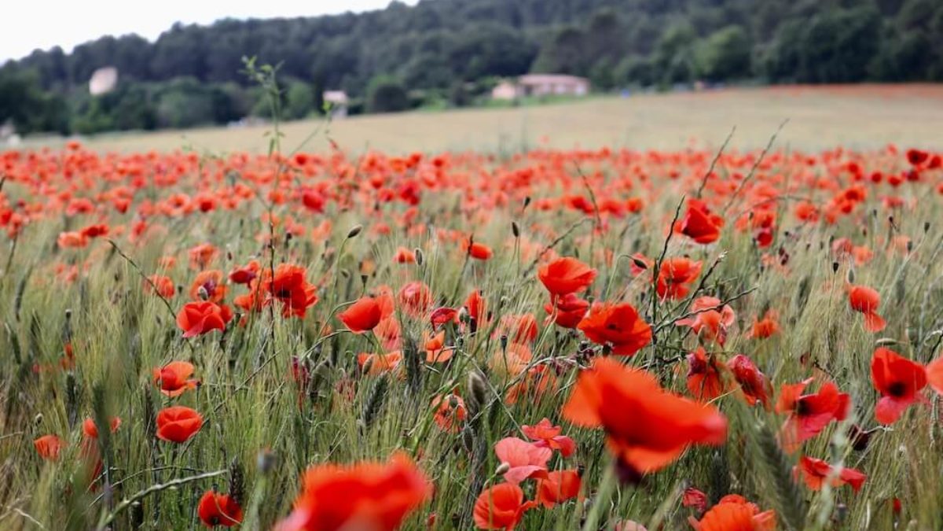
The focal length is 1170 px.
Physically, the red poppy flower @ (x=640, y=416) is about 3 inches in length.
